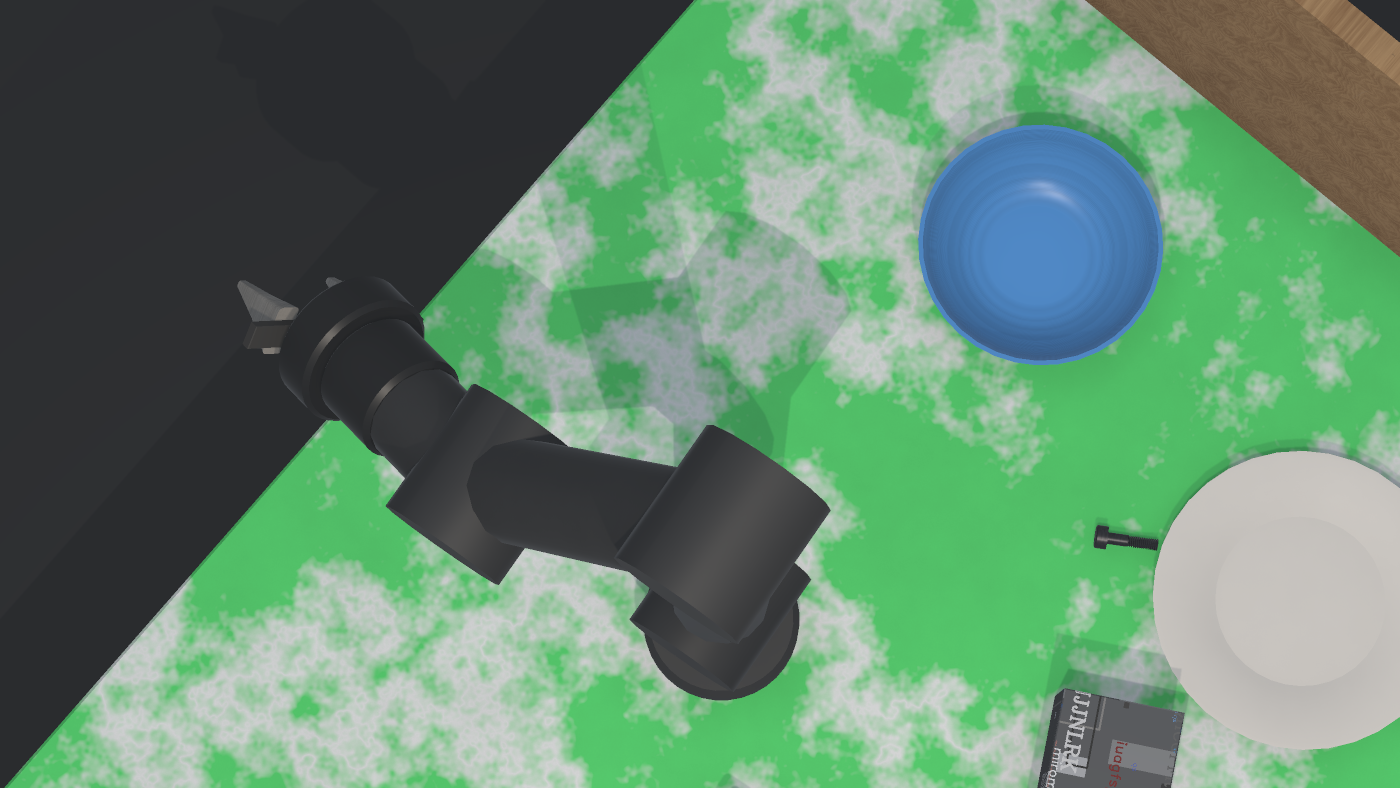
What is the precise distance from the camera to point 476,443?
203.6 centimetres

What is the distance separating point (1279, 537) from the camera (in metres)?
2.427

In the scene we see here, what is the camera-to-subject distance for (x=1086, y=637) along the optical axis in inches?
95.38

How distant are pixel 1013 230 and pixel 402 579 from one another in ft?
1.518

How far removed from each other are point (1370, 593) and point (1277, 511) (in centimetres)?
8.0

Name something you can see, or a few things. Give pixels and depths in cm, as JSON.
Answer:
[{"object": "plate", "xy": [1287, 599], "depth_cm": 242.1}]

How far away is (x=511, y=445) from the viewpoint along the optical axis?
2.027m

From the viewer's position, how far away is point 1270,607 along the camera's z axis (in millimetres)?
2420

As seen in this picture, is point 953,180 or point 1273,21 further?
point 953,180

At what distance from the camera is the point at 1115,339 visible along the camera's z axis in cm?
240.9

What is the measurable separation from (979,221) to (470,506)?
0.558 metres

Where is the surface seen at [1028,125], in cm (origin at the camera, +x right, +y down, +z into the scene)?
(21.4, -17.5, 243.1)

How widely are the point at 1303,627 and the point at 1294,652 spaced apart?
0.057ft

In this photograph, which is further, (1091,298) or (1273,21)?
(1091,298)

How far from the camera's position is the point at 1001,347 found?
242.1 centimetres

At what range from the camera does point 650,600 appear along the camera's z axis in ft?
7.368

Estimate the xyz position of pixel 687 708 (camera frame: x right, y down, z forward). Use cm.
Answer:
(-0.8, 20.4, 241.8)
